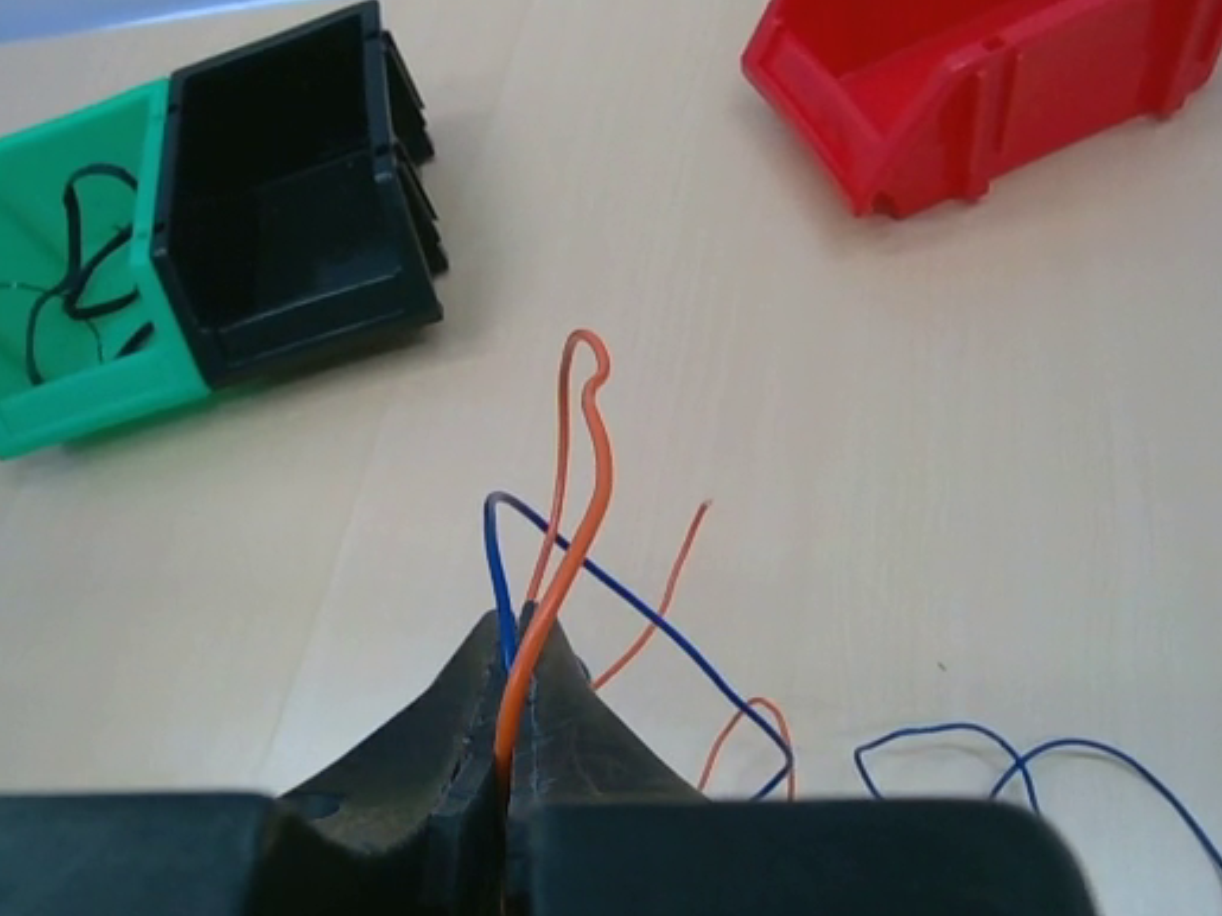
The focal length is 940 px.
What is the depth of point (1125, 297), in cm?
36.7
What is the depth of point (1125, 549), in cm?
32.1
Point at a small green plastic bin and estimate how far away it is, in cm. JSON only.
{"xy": [107, 371], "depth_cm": 44.3}
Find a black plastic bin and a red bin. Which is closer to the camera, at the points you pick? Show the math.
Black plastic bin: pixel (297, 243), depth ≈ 51.5 cm
Red bin: pixel (988, 53), depth ≈ 34.3 cm
Depths: 34.3 < 51.5
Answer: red bin
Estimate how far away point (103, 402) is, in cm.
44.9
